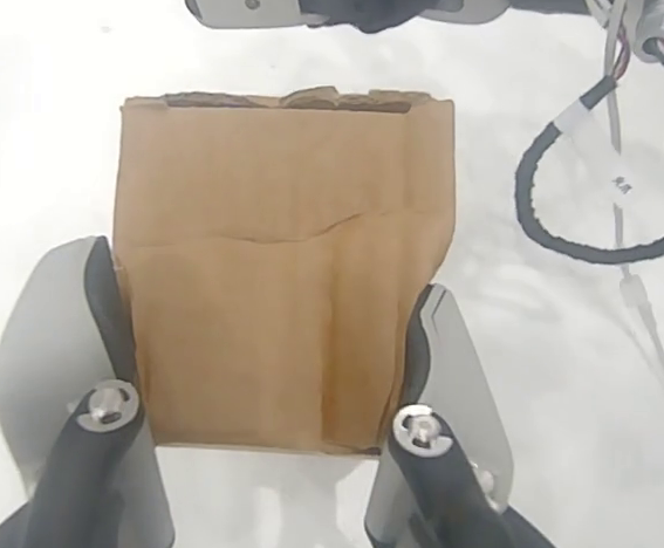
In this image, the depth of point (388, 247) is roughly 12.3cm.
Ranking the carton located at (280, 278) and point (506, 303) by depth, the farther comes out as point (506, 303).
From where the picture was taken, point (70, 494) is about 7.4cm away.
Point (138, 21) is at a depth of 33.7cm.
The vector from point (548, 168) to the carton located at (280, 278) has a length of 23.3cm.
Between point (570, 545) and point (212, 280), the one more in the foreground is point (212, 280).
